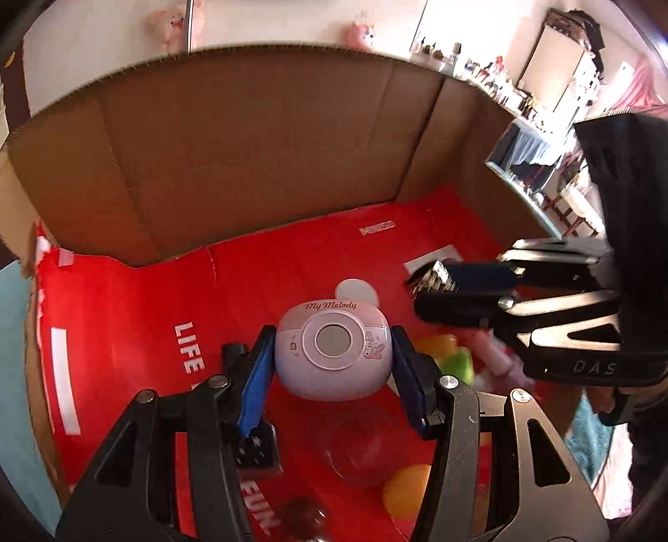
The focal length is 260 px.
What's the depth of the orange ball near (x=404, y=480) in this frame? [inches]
3.8 in
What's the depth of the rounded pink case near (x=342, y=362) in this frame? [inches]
3.8 in
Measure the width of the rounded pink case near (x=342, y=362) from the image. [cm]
4.8 cm
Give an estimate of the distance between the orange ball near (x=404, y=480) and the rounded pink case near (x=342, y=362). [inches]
3.3 in
